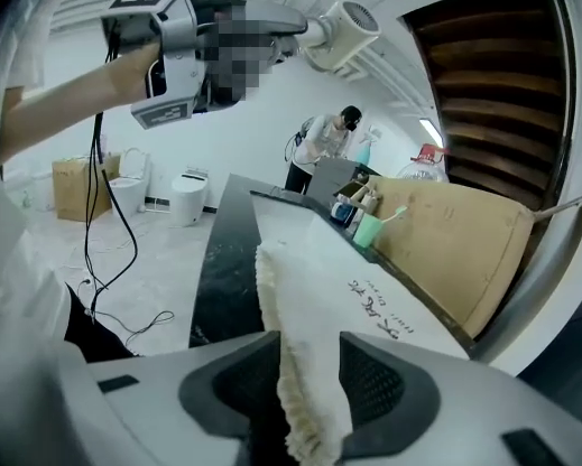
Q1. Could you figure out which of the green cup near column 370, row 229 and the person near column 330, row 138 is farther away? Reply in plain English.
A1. The person is further away.

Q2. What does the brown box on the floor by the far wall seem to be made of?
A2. Cardboard

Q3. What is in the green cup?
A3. A toothbrush is in the green cup.

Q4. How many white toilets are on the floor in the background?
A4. Two

